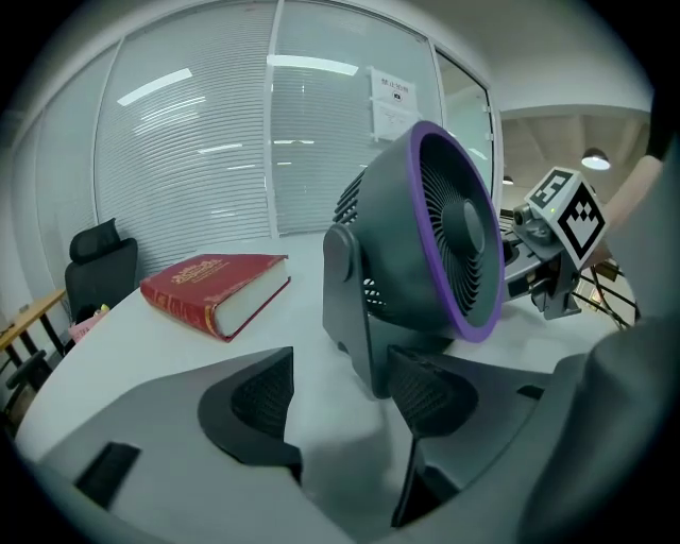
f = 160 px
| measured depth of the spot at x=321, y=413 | 9.7 centimeters |
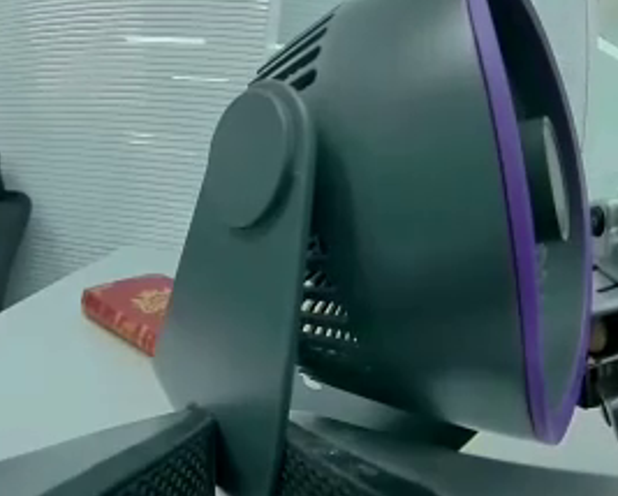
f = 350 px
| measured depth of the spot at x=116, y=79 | 90.5 centimeters |
